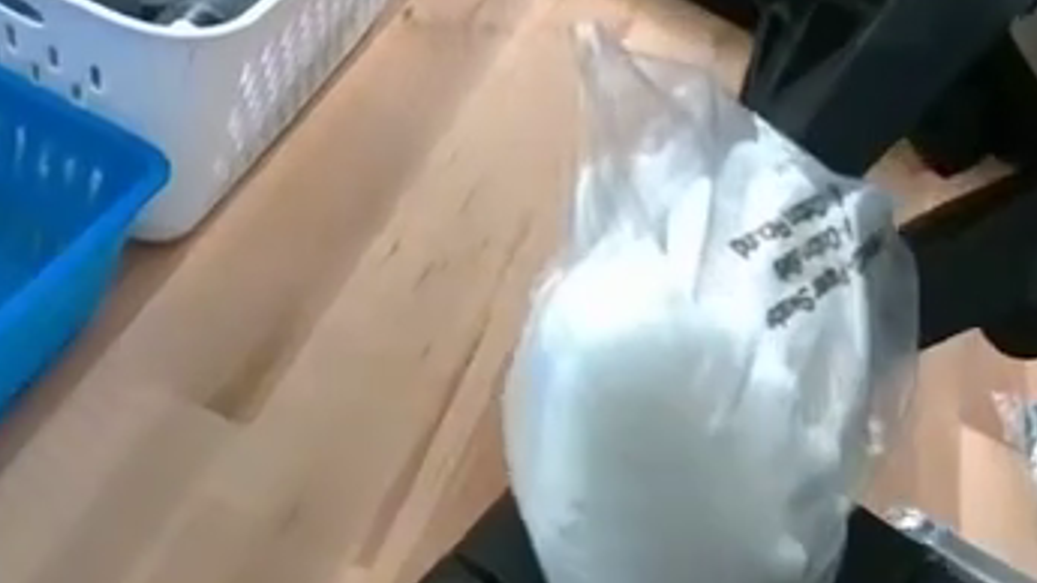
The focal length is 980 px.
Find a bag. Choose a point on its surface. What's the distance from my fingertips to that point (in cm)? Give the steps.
Where the fingertips would meet: pixel (659, 494), depth ~ 11.0 cm
Bag: pixel (659, 563), depth ~ 6.6 cm
Ahead = object depth - fingertip depth = 6.6 - 11.0 = -4.4 cm
Right of the fingertips ~ -0.4 cm
Down from the fingertips ~ -0.3 cm
Straight-line distance = sqrt(ahead**2 + right**2 + down**2) = sqrt((-4.4)**2 + (-0.4)**2 + (-0.3)**2) = 4.4 cm
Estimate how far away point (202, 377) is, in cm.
26.8
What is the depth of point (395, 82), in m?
0.38
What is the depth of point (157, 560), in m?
0.23
